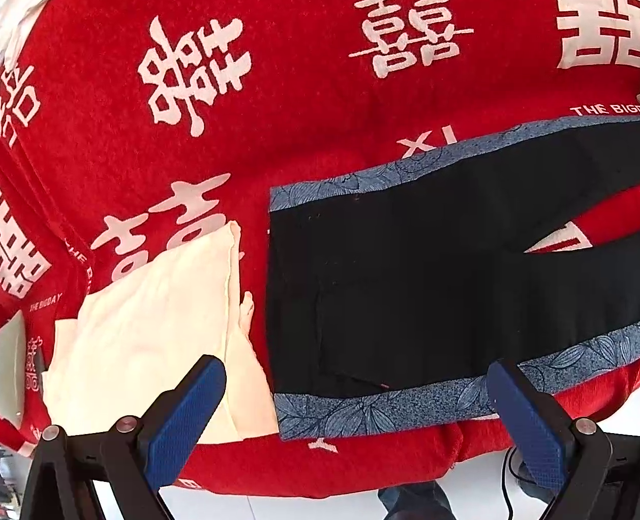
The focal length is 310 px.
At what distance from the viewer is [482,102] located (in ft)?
1.454

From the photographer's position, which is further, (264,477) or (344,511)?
(344,511)

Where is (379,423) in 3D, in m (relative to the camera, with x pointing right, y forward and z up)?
(0.063, 0.311, -0.181)

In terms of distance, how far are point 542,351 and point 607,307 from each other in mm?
101

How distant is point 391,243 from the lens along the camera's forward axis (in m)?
0.394

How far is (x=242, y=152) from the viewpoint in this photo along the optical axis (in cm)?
50.6

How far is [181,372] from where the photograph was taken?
0.421 meters

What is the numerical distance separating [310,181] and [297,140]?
8.0 centimetres

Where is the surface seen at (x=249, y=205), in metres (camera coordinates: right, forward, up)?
(-0.123, 0.529, 0.094)

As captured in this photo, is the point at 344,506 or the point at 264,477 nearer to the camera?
the point at 264,477

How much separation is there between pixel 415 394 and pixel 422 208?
0.788ft

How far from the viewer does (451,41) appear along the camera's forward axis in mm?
357

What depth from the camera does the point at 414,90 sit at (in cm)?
43.0

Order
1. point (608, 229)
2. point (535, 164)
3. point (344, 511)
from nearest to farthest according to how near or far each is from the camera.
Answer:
point (608, 229) < point (535, 164) < point (344, 511)

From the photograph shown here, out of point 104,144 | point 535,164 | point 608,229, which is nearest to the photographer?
point 608,229

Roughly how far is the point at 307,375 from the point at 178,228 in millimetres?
398

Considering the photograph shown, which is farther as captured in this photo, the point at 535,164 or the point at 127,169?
the point at 127,169

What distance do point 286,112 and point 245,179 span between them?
152 mm

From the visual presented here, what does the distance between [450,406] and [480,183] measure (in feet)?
0.965

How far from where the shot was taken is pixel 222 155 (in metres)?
0.505

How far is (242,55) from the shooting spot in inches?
15.27

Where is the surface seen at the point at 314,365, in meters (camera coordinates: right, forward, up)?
(-0.008, 0.355, -0.123)

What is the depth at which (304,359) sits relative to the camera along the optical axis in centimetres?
36.2
